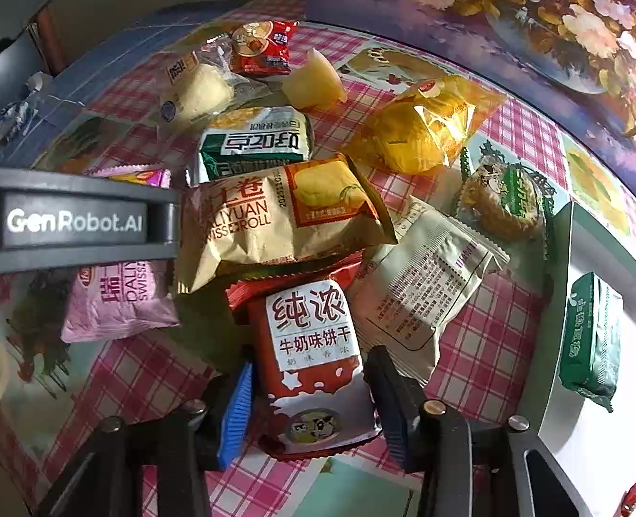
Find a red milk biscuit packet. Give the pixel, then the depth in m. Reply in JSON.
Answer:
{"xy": [310, 347], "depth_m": 0.100}

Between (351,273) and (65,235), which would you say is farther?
(351,273)

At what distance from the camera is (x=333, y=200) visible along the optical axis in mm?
121

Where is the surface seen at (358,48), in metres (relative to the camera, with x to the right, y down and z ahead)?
(0.045, -0.232, 0.257)

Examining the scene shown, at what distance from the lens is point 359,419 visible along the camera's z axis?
92mm

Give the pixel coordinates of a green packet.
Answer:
(591, 344)

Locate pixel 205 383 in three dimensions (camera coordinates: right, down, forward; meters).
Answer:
(-0.052, 0.057, 0.117)

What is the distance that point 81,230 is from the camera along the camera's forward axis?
0.05m

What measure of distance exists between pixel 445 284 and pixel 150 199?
0.12 meters

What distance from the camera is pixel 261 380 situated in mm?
98

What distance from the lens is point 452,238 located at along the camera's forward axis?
13.2 centimetres

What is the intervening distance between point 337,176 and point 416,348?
0.268 feet

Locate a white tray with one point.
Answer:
[591, 244]

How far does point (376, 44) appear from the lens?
0.27 meters

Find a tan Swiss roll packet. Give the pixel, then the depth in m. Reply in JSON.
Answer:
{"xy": [268, 224], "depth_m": 0.120}

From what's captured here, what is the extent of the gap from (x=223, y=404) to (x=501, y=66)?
15.58 inches

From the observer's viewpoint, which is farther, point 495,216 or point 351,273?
point 495,216

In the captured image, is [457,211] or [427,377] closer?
[427,377]

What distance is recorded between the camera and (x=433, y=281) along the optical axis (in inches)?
4.86

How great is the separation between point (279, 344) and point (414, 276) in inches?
2.59

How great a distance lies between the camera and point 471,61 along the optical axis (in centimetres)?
25.0
